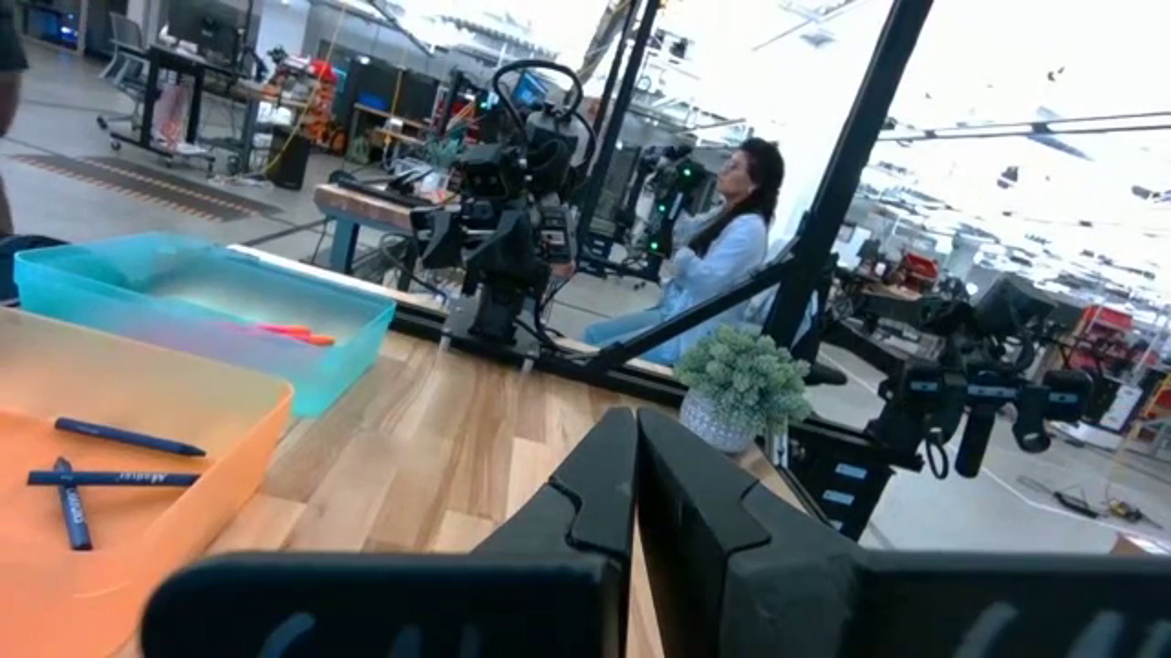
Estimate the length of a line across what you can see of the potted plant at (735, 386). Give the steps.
Actual size ≈ 13.6 cm
Edge pixels: (689, 352), (787, 425)
Apparent size = √((787 - 689)² + (425 - 352)²) = 122 px
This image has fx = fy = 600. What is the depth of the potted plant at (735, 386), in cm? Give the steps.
Depth = focal length · actual size / apparent size = 600 · 13.6 / 122 = 66.9 cm
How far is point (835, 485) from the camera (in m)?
0.853
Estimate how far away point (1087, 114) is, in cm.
404.4
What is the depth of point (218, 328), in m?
0.464
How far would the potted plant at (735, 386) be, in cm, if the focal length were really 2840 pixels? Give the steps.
Depth = focal length · actual size / apparent size = 2840 · 13.6 / 122 = 316.6 cm
